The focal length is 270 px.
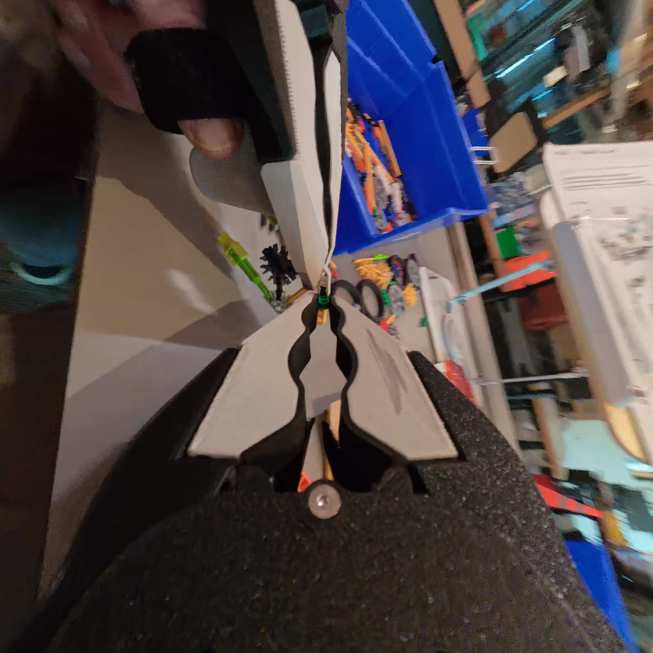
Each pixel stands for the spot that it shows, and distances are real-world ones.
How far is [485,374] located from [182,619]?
62.4 centimetres

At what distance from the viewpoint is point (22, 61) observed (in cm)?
20.8

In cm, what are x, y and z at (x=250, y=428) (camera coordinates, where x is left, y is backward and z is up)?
(1.9, -6.9, -2.6)

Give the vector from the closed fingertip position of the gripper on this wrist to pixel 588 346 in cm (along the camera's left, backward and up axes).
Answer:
(-28.6, -14.7, -3.6)

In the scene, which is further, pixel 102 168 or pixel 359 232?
pixel 359 232

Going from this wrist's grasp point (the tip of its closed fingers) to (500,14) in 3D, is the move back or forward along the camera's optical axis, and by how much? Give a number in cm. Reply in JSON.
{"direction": "forward", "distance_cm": 465.1}

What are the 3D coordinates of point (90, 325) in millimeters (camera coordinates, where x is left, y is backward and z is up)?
(94, -109, 0)

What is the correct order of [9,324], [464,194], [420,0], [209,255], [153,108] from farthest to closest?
[420,0] → [464,194] → [209,255] → [9,324] → [153,108]

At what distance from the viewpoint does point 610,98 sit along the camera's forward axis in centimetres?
477.4

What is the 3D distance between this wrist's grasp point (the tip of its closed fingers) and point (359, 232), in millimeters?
80

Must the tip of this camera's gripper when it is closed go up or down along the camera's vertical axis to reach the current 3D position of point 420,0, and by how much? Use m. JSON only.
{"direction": "up", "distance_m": 0.639}

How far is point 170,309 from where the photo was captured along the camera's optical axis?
5.24 inches

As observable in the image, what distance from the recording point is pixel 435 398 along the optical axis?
0.255 ft

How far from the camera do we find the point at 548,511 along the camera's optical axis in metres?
0.054

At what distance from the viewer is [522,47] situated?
0.831 m

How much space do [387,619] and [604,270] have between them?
1.358 ft

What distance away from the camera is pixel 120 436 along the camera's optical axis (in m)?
0.108

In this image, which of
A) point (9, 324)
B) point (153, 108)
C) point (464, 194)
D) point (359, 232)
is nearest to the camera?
point (153, 108)

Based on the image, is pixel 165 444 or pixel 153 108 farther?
pixel 153 108

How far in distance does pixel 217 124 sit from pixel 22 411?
0.119m

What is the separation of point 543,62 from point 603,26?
4.037 ft

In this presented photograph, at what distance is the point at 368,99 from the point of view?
14.28 inches

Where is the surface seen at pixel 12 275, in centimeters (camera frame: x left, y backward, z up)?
(67.4, -58.8, 11.0)

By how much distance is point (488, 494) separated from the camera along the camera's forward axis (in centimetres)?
5.7

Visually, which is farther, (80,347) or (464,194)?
(464,194)

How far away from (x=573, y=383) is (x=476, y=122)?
185.2 centimetres

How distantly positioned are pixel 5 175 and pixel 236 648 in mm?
385
